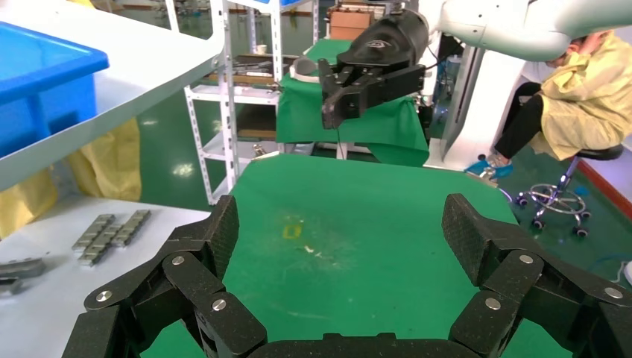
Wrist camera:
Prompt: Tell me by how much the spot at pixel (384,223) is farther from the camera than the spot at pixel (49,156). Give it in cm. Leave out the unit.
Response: 33.2

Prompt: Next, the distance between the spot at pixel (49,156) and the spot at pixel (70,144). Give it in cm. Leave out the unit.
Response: 2.6

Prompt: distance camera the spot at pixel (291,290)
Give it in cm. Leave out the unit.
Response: 48.9

